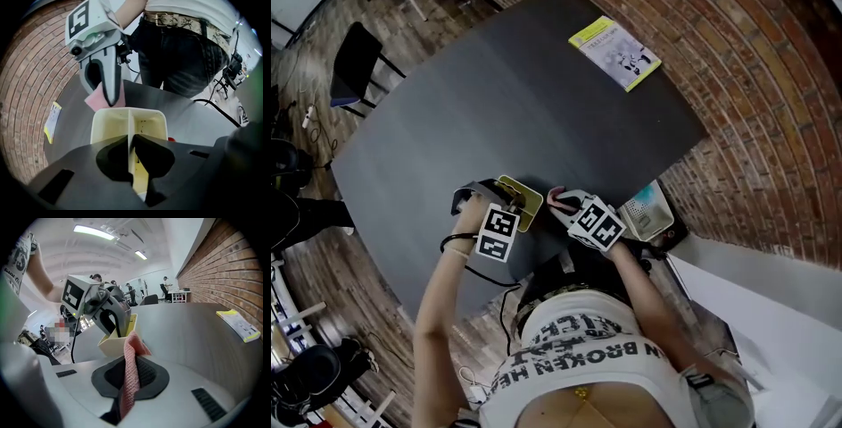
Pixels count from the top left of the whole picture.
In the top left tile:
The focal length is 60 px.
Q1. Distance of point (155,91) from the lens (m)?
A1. 0.201

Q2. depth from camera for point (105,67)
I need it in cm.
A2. 8.6

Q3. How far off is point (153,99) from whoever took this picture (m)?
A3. 0.191

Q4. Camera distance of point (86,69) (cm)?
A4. 9.2

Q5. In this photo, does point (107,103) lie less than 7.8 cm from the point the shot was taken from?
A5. no

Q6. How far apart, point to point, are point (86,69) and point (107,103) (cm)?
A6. 7.7

